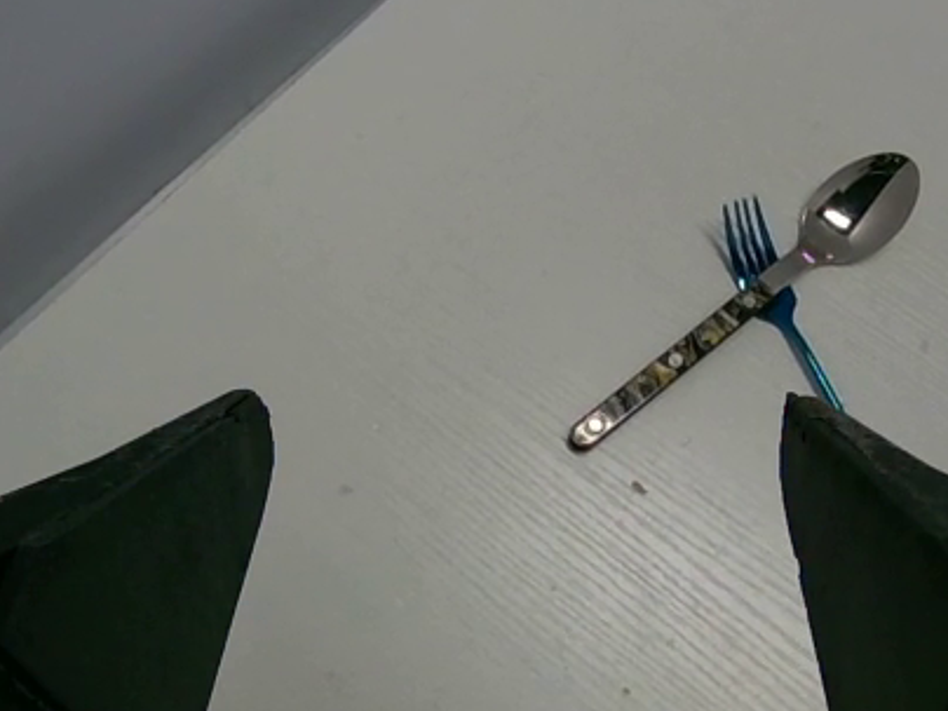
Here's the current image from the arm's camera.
**Do you need to move left to be aligned with the silver spoon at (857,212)?**
No.

**Estimate how much forward motion is left before the fingertips come level with the blue fork.**
22.4 cm.

**Figure out whether the blue fork lies left or right of the hand.**
Right.

**Tell me the along-axis distance from the gripper's tips to the silver spoon.**
22.6 cm.

